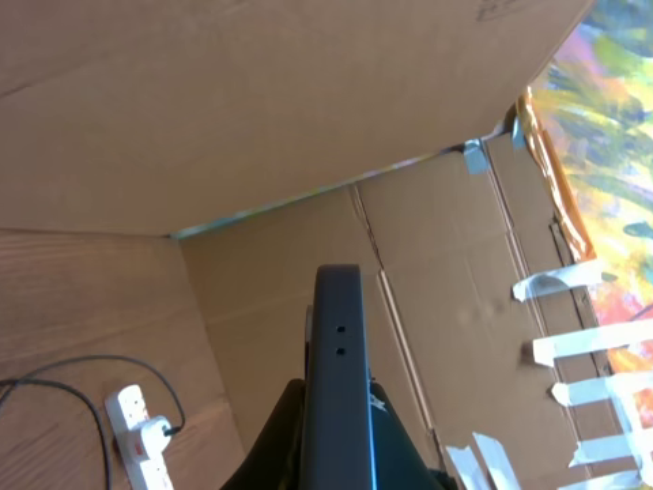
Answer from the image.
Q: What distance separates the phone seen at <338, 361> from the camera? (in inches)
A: 3.4 inches
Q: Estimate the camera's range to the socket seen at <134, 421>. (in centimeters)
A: 66.6 centimeters
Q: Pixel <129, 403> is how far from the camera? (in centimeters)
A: 67.5 centimeters
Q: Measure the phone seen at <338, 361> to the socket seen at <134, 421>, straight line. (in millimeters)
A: 692 millimeters
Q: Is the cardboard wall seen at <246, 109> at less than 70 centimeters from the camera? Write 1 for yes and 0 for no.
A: 1
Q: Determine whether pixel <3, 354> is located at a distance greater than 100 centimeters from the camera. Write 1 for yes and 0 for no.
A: 0
